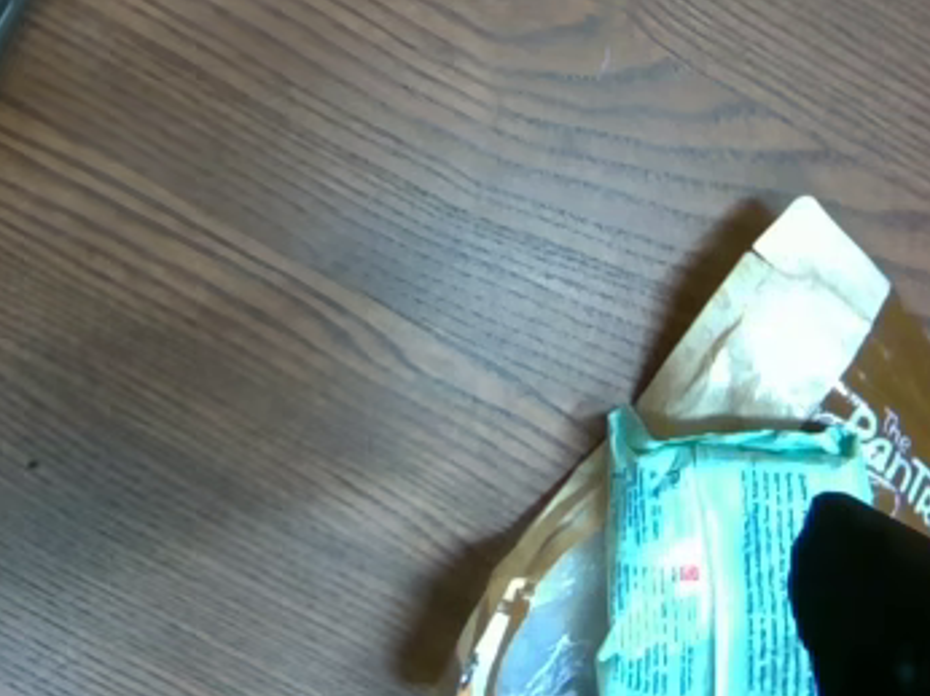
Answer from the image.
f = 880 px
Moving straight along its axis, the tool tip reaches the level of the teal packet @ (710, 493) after 12.0cm.
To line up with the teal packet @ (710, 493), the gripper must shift right.
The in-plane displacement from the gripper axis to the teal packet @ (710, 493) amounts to 9.8cm right and 10.8cm down.
